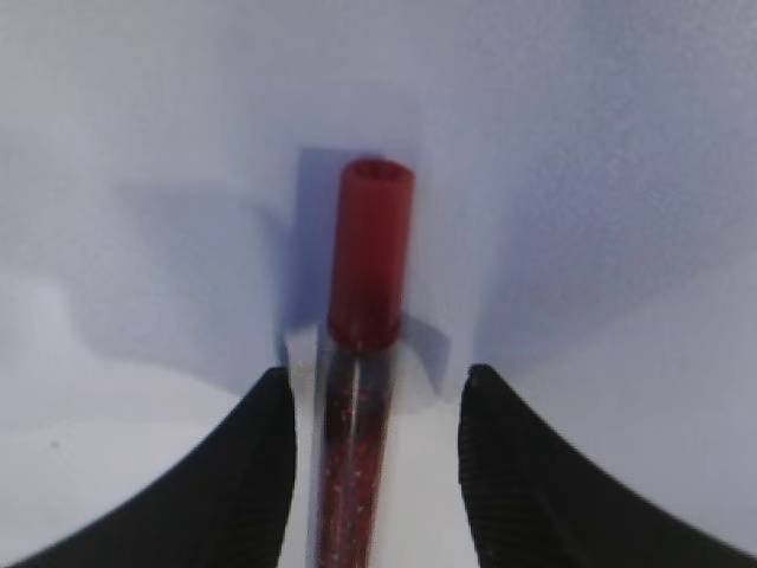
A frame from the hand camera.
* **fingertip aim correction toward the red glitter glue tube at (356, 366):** 0.004 m left, 0.009 m up
